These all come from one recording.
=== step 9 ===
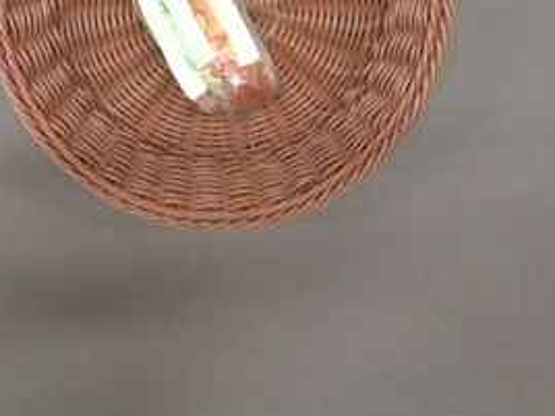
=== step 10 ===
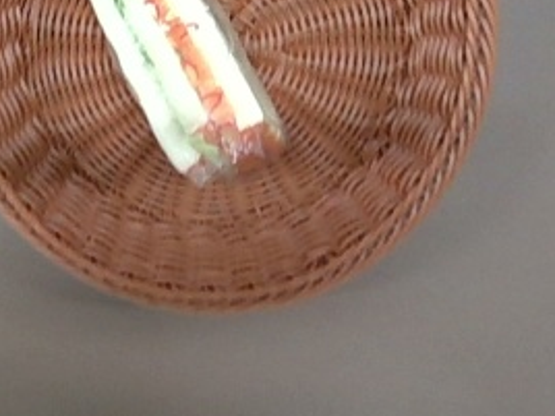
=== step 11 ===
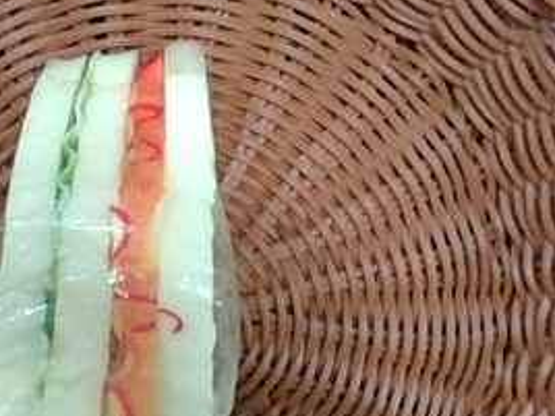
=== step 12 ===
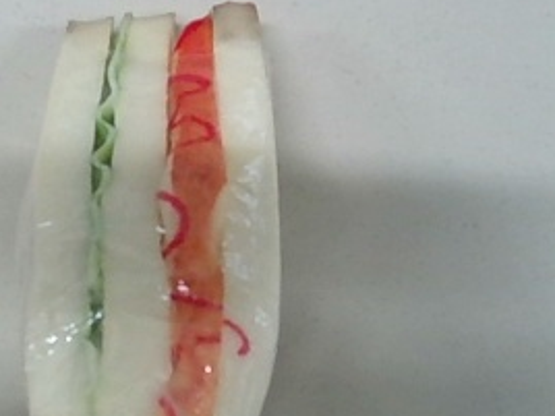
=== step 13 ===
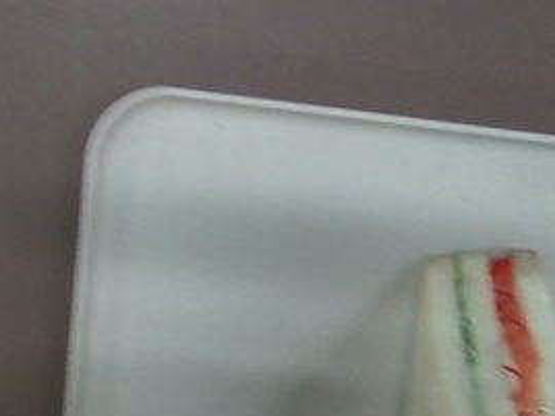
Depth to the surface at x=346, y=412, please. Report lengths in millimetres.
~372 millimeters
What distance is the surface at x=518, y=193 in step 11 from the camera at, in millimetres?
~252 millimeters
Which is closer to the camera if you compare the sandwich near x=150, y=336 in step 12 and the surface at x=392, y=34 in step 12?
the sandwich near x=150, y=336 in step 12
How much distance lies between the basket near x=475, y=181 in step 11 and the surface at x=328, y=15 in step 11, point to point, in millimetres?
~68 millimeters
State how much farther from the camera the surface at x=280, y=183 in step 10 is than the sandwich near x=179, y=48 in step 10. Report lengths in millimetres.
~110 millimeters
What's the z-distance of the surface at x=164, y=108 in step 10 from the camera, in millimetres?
~367 millimeters
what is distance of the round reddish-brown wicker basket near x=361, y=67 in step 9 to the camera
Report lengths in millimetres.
~558 millimeters
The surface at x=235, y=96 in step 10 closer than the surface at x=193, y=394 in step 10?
yes
